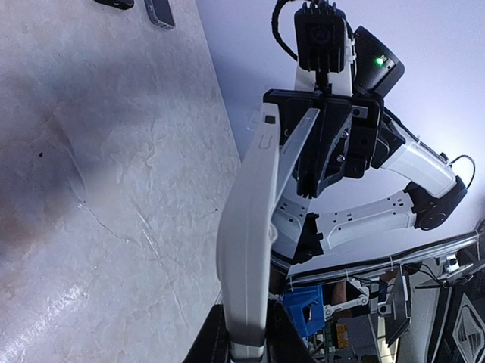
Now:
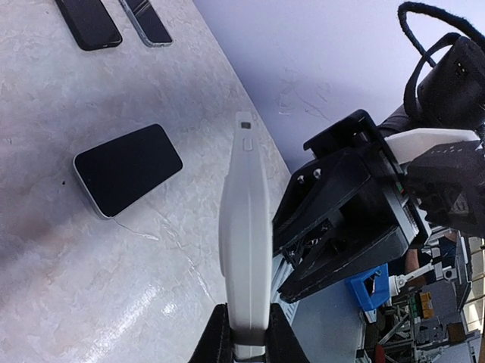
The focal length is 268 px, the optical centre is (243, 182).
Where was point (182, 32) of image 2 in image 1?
[181, 20]
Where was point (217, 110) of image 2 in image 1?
[200, 112]
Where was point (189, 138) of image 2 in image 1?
[174, 133]
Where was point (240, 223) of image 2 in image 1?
moved
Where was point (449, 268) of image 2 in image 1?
[384, 303]
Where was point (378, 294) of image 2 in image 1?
[313, 322]
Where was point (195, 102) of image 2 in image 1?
[184, 97]
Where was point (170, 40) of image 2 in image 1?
[172, 23]
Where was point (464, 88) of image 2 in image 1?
moved
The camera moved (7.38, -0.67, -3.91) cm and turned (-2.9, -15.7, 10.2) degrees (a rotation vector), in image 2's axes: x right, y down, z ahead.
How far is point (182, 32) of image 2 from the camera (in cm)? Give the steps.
Match in image 1: (181, 20)
Lens distortion: too large to triangulate
Estimated depth ≈ 48.6 cm
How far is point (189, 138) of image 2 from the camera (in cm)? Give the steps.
Match in image 1: (174, 133)
Lens distortion: small
Without the rotation = (174, 133) rotated by (2.9, 15.7, -10.2) degrees = (240, 127)
Disparity in x = 240 − 189 = 51 px
Pixels from centre = 240 − 243 = -3 px
Depth = (focal length × move right − pixels from centre × move ahead) ÷ disparity = (268 × 7.38 − (-3) × (-3.91)) ÷ 51 = (1977.84 − 11.73) ÷ 51 = 1966.11 ÷ 51 = 38.6 cm
